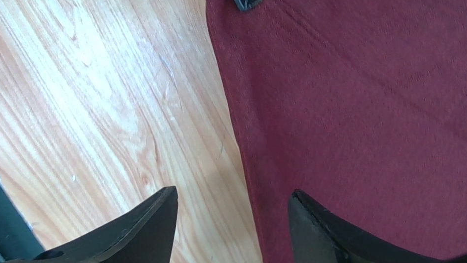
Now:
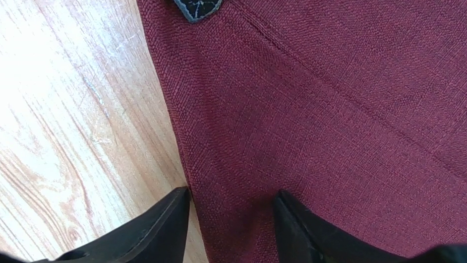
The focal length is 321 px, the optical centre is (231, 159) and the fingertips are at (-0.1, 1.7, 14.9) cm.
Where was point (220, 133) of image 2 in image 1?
[261, 98]
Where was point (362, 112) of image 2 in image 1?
[376, 86]
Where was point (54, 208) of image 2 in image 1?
[132, 156]
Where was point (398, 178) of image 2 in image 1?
[411, 143]
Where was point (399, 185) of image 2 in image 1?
[412, 150]
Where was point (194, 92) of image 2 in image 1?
[242, 68]
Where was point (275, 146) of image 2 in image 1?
[303, 113]
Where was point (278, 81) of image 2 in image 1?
[306, 59]
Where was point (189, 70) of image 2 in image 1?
[239, 49]
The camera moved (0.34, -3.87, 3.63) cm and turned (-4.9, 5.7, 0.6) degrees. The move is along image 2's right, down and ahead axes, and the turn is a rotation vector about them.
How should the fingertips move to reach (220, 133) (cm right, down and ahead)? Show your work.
In image 1: (261, 98)
Lens distortion: small
Without the rotation = (261, 98) rotated by (4.9, -5.7, -0.6) degrees = (228, 69)
Disparity in y = 69 - 133 = -64 px
Pixels from centre = 69 - 159 = -90 px
Depth = (focal length * move down - pixels from centre * move ahead) / disparity = (321 * (-3.87) - (-90) * 3.63) / (-64) = (-1242.27 - (-326.7)) / (-64) = -915.57 / (-64) = 14.3 cm
Right of the camera = (x - centre x) * depth / focal length = (220 - 231) * 14.3 / 321 = -0.5 cm
Down from the camera = (y - centre y) * depth / focal length = (133 - 159) * 14.3 / 321 = -1.2 cm
From the fingertips = (right, down, depth) - fingertips = (-0.5, -1.2, 14.3) - (-0.1, 1.7, 14.9) = (-0.4, -2.9, -0.6) cm
Would the fingertips close on that exact spot? no
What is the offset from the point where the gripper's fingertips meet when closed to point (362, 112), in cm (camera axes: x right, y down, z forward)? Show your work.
In image 1: (376, 86)
Lens distortion: small
Without the rotation = (376, 86) rotated by (4.9, -5.7, -0.6) degrees = (341, 59)
Disparity in y = 59 - 112 = -53 px
Pixels from centre = 59 - 159 = -100 px
Depth = (focal length * move down - pixels from centre * move ahead) / disparity = (321 * (-3.87) - (-100) * 3.63) / (-53) = (-1242.27 - (-363)) / (-53) = -879.27 / (-53) = 16.6 cm
Right of the camera = (x - centre x) * depth / focal length = (362 - 231) * 16.6 / 321 = 6.8 cm
Down from the camera = (y - centre y) * depth / focal length = (112 - 159) * 16.6 / 321 = -2.4 cm
From the fingertips = (right, down, depth) - fingertips = (6.8, -2.4, 16.6) - (-0.1, 1.7, 14.9) = (6.9, -4.1, 1.7) cm
Would the fingertips close on that exact spot? no
